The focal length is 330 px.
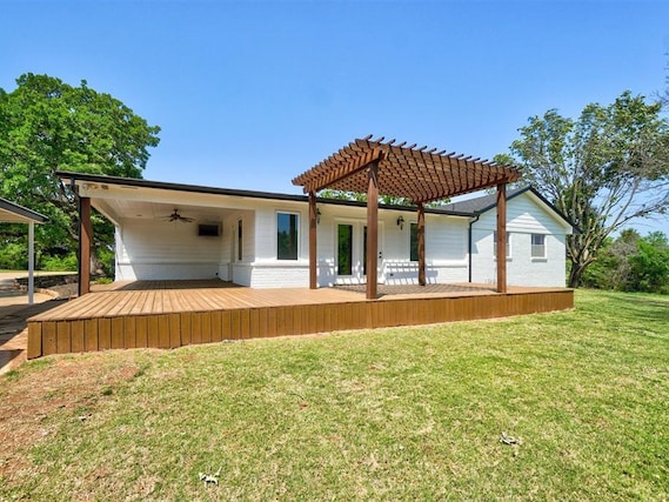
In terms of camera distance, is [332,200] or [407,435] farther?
[332,200]

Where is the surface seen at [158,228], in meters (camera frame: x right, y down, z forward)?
(-5.83, -0.74, 10.73)

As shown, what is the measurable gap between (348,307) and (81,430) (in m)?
4.09

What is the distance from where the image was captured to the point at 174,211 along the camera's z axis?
9.68m

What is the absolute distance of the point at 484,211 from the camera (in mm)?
12270

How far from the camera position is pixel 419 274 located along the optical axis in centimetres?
1025

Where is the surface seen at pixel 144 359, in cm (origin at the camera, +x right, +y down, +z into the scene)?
(-229, 130, 389)

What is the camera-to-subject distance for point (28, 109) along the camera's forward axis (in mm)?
11305

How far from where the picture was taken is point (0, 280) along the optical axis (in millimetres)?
14656

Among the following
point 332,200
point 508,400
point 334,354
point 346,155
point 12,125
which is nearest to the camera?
point 508,400

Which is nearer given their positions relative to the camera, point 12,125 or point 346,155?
point 346,155

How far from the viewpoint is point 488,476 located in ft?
6.91

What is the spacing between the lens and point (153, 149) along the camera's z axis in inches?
722

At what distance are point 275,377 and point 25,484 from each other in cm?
204

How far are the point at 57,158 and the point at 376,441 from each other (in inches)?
587

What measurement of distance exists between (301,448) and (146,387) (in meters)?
1.80

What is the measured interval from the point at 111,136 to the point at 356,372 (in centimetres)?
1603

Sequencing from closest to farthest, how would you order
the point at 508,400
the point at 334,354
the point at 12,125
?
the point at 508,400, the point at 334,354, the point at 12,125

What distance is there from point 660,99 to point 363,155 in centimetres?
968

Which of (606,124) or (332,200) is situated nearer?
(332,200)

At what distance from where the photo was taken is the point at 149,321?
436cm

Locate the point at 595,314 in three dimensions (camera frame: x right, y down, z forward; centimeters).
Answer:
(630, 154, 832)

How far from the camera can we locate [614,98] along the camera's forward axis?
18505mm
